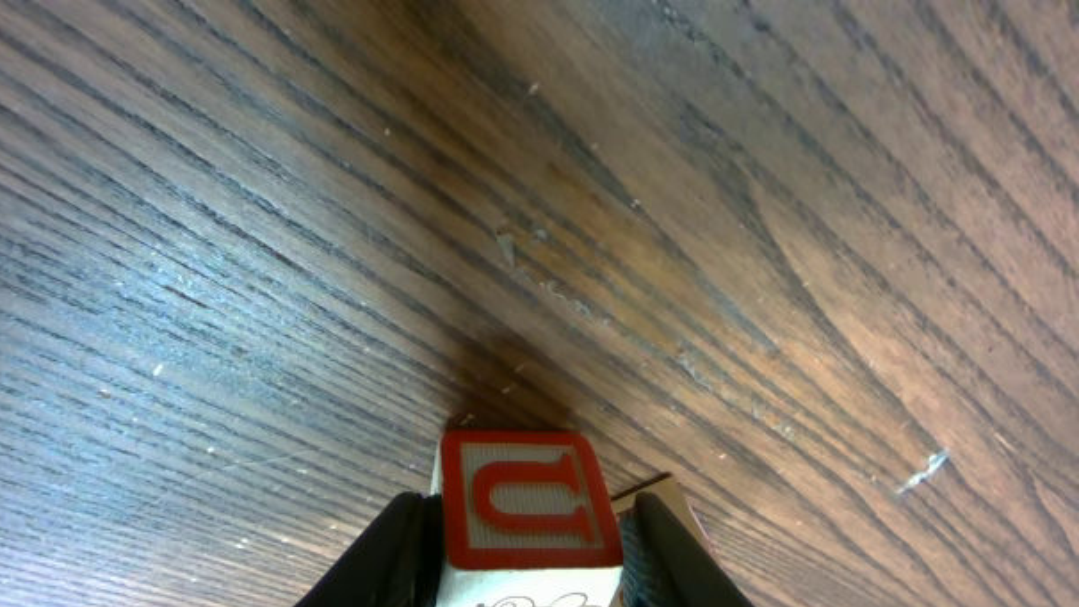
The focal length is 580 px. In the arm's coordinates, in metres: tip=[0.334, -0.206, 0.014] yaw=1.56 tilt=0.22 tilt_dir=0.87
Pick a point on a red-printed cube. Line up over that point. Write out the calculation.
Red-printed cube: pixel (527, 508)
Where the gripper would land: (505, 525)
Gap right in the picture ≈ 0.004 m
Gap up in the picture ≈ 0.004 m
Picture right, in the arm's axes = (cos(yaw), sin(yaw)) = (cos(1.56), sin(1.56)) = (0.011, 1.000)
Picture up, in the arm's axes = (-sin(yaw), cos(yaw)) = (-1.000, 0.011)
Move = gap right × picture right + gap up × picture up = 0.004 × (0.011, 1.000) + 0.004 × (-1.000, 0.011) = (-0.004, 0.004) m
Target = tip + move = (0.334, -0.206) + (-0.004, 0.004) = (0.330, -0.202) m
Distance to move = √((-0.004)² + 0.004²) = 0.006 m
Lined up before the move (within 0.02 m)? 0.006 < 0.02, so yes
